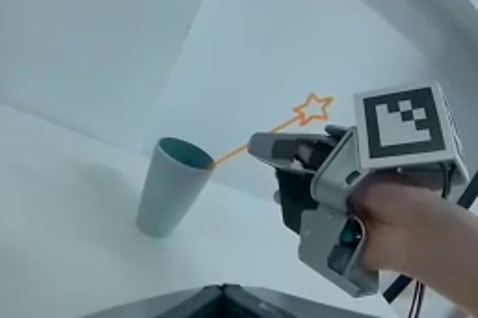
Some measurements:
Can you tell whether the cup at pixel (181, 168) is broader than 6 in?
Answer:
no
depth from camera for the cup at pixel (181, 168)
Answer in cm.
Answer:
approximately 31.7 cm
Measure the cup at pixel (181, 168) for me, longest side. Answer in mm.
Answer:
approximately 134 mm
